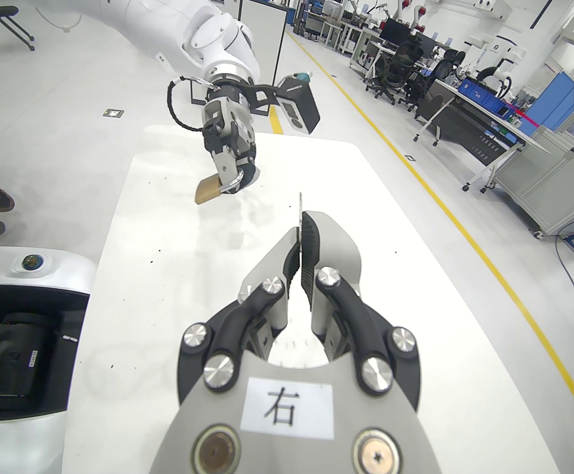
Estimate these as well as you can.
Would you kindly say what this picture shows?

It shows a robot gripper and a second robot arm over a white table in a workshop or lab.

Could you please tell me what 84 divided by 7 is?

84 divided by 7 is 12.

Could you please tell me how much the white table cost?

I can't tell from a photo.

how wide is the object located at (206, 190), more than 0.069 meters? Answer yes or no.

no

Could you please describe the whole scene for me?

A gripper with a white label reaches over a white tabletop, while another robot arm across the table holds a small brown object. Behind them is a lab-like room with a pale floor, a yellow line, desks, office chairs and equipment.

